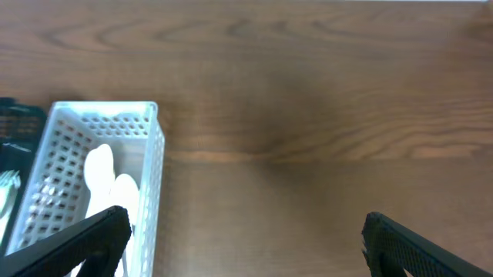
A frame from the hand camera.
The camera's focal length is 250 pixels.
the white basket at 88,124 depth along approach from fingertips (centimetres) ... 23.6
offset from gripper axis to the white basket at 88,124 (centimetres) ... left 21.0 / down 5.1
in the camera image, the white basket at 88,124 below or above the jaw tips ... above
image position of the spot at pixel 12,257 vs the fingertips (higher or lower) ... lower
